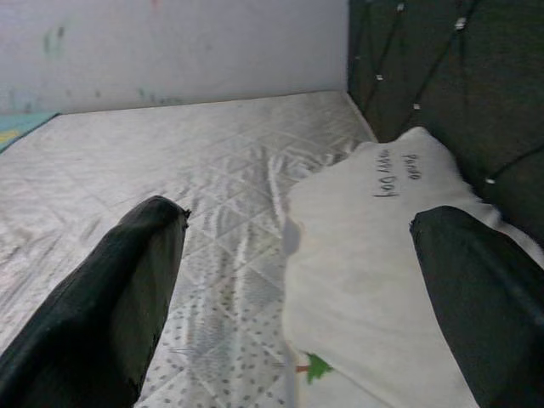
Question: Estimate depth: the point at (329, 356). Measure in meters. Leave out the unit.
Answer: 0.343

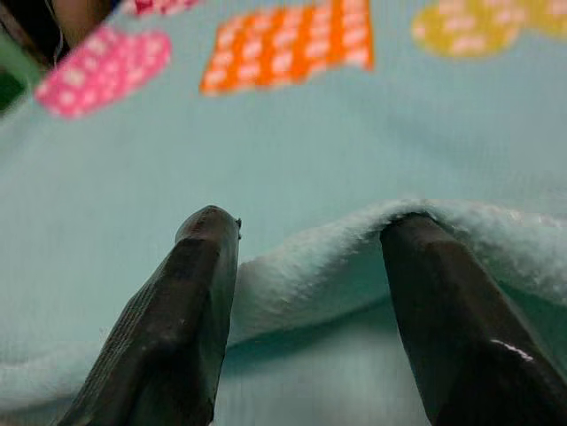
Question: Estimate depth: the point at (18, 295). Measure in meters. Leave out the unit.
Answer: 0.172

